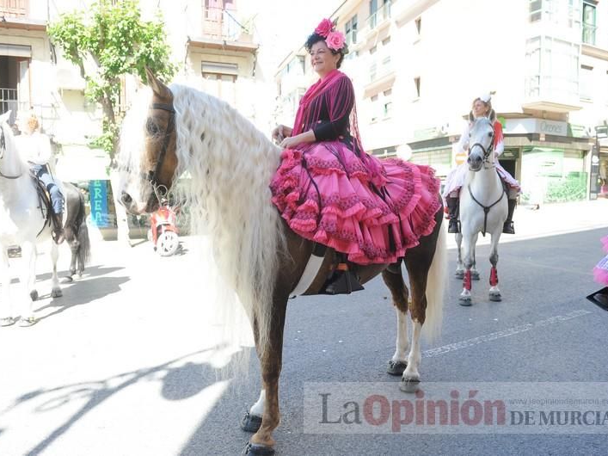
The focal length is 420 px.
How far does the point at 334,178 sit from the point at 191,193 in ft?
2.69

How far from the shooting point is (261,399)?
8.99 ft

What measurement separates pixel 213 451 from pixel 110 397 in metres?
1.13

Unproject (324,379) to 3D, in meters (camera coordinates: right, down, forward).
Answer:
(0.17, 1.22, 3.38)

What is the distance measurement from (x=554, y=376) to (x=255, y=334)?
251cm

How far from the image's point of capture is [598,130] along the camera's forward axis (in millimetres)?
24127

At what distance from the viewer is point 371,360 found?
378cm

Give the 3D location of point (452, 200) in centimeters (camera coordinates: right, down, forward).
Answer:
(230, -42, 652)

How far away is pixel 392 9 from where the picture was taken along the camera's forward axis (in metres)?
26.9

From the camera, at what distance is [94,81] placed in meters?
11.7

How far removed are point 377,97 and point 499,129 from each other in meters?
25.2

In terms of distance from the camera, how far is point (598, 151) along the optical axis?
24.6m

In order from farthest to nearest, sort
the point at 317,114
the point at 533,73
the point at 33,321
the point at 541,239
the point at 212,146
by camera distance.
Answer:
the point at 533,73, the point at 541,239, the point at 33,321, the point at 317,114, the point at 212,146

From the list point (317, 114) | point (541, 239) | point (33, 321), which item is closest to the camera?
point (317, 114)

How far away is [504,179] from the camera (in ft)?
19.9

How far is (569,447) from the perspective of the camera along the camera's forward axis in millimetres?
2485

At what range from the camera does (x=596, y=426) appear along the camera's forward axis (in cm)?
270

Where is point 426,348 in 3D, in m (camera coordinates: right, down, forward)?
(1.18, 1.16, 4.07)

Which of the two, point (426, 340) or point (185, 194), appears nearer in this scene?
point (185, 194)

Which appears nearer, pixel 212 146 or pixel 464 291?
pixel 212 146

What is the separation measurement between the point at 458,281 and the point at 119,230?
986cm

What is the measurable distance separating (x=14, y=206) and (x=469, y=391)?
16.8 ft

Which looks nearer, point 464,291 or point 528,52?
point 464,291
